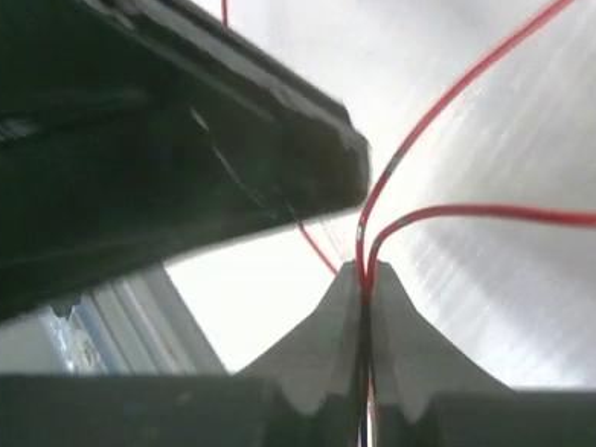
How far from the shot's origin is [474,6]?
0.458 ft

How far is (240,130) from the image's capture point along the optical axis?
87mm

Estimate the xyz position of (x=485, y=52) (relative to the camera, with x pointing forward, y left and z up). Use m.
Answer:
(0.140, -0.046, 0.042)

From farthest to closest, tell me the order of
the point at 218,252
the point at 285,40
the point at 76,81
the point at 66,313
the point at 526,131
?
the point at 66,313, the point at 218,252, the point at 285,40, the point at 526,131, the point at 76,81

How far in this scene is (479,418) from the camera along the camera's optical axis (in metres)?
0.031

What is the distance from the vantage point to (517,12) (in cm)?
13.1

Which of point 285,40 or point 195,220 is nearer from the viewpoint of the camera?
point 195,220

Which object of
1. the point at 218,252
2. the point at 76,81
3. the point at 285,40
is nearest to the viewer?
the point at 76,81

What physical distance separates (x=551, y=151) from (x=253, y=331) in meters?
0.145

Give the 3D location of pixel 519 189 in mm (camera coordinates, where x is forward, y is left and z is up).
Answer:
(140, -54, 8)

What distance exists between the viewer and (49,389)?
3.6 centimetres

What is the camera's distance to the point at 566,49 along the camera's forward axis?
124mm

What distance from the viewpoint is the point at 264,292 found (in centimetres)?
23.0

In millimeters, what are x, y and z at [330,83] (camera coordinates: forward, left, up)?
(182, -10, 43)

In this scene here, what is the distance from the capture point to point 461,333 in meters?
0.161

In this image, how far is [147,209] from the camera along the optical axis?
0.090m

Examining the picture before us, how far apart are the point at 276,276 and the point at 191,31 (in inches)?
5.77

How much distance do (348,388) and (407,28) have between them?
11.0 cm

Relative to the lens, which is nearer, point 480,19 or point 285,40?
point 480,19

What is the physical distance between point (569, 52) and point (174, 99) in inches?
3.51

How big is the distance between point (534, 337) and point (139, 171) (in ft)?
0.347

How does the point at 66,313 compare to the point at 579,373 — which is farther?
the point at 66,313

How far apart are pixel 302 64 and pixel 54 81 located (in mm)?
121
